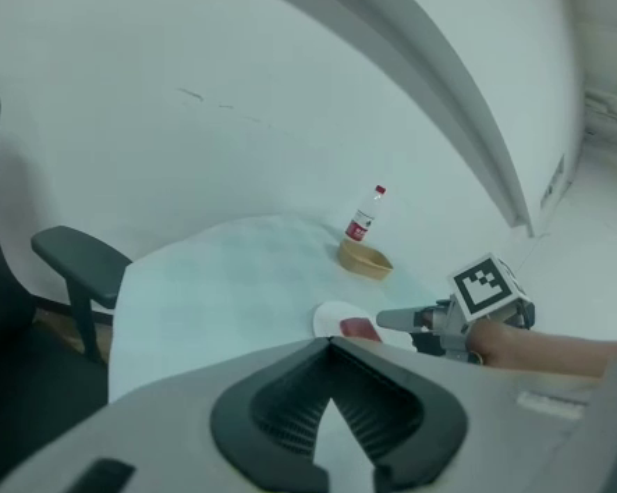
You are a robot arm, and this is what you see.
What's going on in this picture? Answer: A wide-angle view past a dark gripper shows a table with a pale cloth, a few items on it, a black chair to the left, and someone's arm with another gripper device reaching in from the right.
The point at (358,329) or point (312,73), which one's closer? Return JSON. Answer: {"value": "point at (358,329)"}
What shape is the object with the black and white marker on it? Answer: Cube-shaped
What's the range from the camera to point (227,318) (inches)? Return JSON. Answer: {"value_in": 10.8}
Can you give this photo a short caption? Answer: Tabletop seen past a gripper
the depth at the plate at (329,321) (inches)? Return JSON. Answer: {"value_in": 13.9}
Give an estimate of the distance between the plate at (329,321) and point (375,202). In inches, please. Return JSON. Answer: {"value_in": 17.2}
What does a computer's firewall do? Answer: Filters network traffic
